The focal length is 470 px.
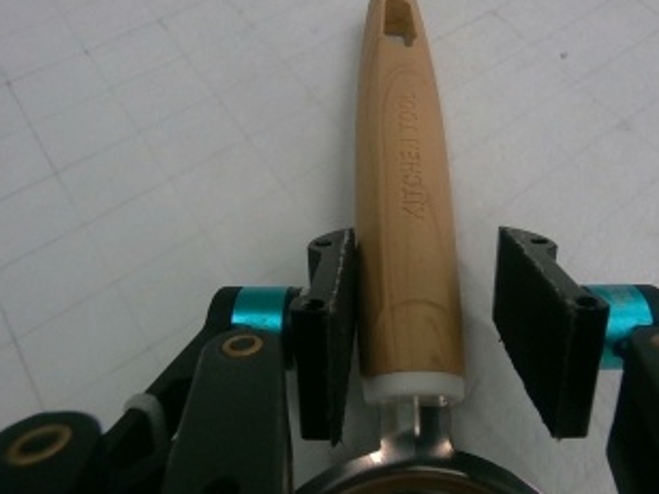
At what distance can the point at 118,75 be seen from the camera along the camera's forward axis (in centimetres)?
14.8

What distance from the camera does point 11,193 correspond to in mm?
132

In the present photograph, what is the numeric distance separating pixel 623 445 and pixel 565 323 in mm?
19

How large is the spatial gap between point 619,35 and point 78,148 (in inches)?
6.80

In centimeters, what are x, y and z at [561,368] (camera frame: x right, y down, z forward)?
(3.5, 1.8, 6.7)

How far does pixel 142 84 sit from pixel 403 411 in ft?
0.406

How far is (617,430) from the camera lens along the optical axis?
0.065 m

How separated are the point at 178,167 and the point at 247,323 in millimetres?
72

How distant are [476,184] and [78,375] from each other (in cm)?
10.7

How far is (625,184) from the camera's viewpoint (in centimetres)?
12.1

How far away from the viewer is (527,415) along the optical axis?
98mm

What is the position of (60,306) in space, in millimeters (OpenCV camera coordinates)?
(-63, 14, 117)

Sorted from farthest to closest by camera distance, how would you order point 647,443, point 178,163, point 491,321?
point 178,163 → point 491,321 → point 647,443

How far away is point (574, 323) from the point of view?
0.064 m

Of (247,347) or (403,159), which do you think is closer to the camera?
(247,347)

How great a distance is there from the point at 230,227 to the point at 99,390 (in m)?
0.047

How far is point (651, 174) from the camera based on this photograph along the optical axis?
12.3cm

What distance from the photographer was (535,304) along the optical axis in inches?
2.96

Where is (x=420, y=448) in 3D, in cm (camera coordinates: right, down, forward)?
(1.5, 3.2, 7.3)

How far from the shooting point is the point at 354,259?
0.302 ft

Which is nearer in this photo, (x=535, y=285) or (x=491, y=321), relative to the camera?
(x=535, y=285)

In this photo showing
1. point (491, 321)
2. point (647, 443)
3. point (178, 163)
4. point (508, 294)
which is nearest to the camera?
point (647, 443)

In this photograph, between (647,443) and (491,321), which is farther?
(491,321)
